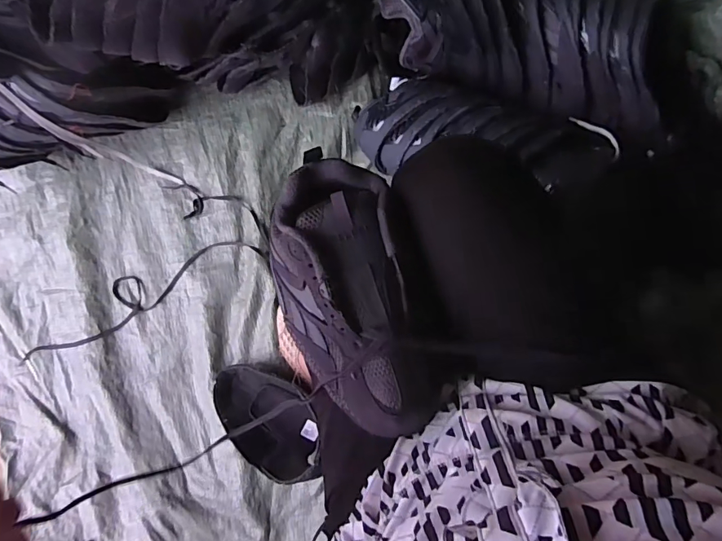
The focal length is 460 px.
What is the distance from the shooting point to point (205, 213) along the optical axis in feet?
2.67

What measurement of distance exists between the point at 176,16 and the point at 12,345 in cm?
71.6

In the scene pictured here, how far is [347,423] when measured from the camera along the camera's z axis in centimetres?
39.2

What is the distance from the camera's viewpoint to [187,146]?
81.0 centimetres

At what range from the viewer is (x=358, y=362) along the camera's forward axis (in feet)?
1.23

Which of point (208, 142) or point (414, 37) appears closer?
point (414, 37)

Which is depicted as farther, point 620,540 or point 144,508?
point 144,508

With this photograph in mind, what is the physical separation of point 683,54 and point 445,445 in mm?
704

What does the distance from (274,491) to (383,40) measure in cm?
74.0

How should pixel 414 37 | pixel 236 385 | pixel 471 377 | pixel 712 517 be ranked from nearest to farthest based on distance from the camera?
pixel 712 517 < pixel 471 377 < pixel 414 37 < pixel 236 385

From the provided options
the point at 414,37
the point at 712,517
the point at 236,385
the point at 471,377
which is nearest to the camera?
the point at 712,517

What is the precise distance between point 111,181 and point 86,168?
0.171ft

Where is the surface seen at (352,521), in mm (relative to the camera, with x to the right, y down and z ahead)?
(-7, 211, 383)

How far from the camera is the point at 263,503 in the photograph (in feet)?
2.58

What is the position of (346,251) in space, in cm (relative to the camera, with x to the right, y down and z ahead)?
(-1.2, -1.5, 36.0)

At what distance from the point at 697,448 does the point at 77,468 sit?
37.10 inches

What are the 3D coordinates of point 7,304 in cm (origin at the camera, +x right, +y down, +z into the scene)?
(-66.1, 6.3, 85.1)

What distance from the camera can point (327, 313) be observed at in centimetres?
36.5

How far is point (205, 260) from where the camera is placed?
2.646 ft

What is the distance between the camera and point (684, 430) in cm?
32.0

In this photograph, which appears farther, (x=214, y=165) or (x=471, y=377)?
(x=214, y=165)

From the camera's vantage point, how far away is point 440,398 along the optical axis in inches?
15.88

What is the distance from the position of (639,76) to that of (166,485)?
0.97 m
